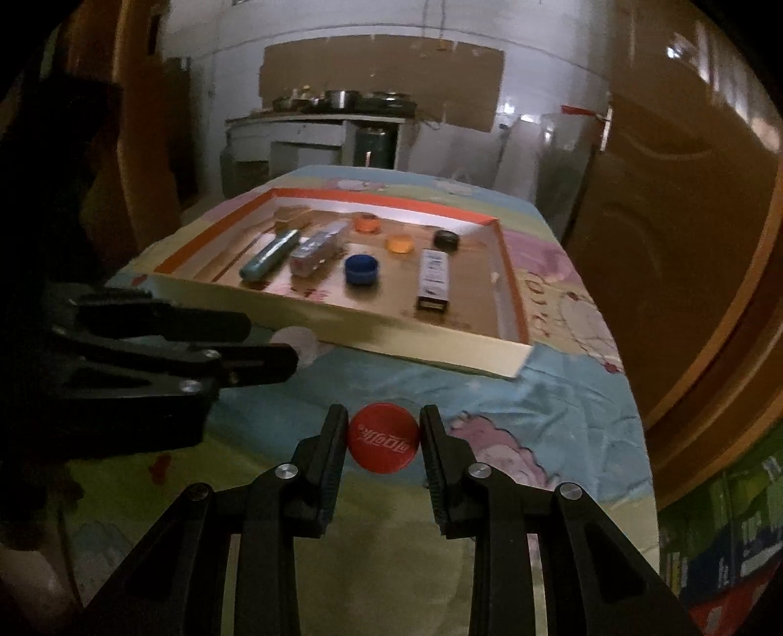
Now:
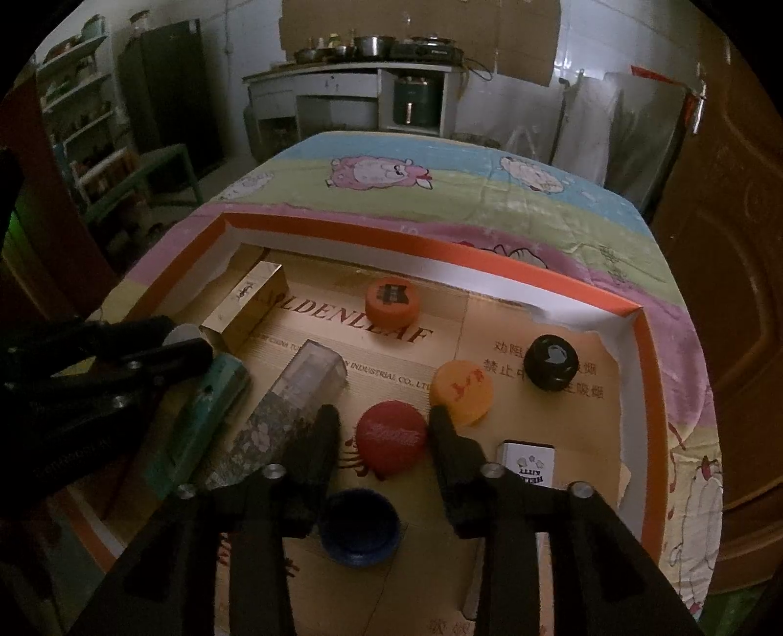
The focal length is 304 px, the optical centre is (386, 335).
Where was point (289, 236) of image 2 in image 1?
[311, 200]
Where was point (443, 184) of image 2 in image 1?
[393, 190]
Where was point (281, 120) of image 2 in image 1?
[255, 163]
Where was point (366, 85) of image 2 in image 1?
[332, 134]
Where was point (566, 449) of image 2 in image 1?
[457, 264]
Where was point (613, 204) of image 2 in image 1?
[512, 201]
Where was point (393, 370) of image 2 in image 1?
[369, 240]
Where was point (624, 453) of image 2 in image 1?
[494, 270]
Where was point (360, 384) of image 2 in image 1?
[354, 243]
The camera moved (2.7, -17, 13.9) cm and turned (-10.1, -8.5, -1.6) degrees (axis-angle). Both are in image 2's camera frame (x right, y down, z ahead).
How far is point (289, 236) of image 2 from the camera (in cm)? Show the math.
Same point in image 1: (311, 200)
Lens distortion: too large to triangulate
Depth ≈ 19.4 cm
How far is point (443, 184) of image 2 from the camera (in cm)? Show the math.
Same point in image 1: (393, 190)
Lens distortion: too large to triangulate
Depth ≈ 28.3 cm
